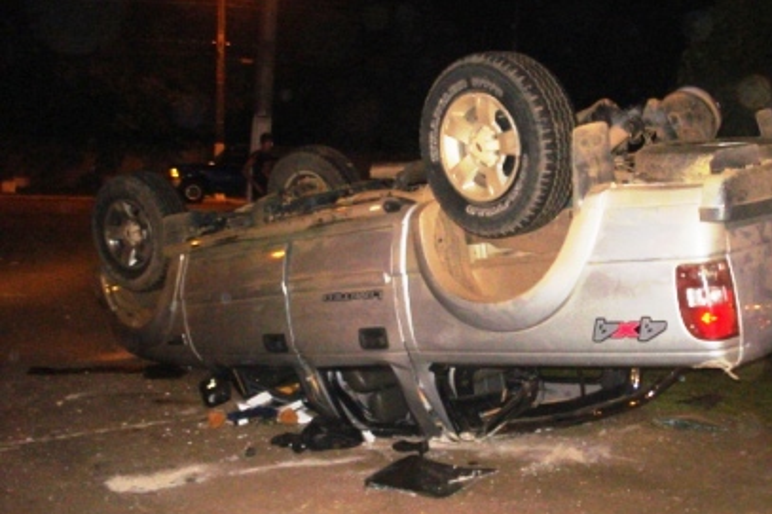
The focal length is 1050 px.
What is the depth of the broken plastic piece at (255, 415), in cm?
695.7
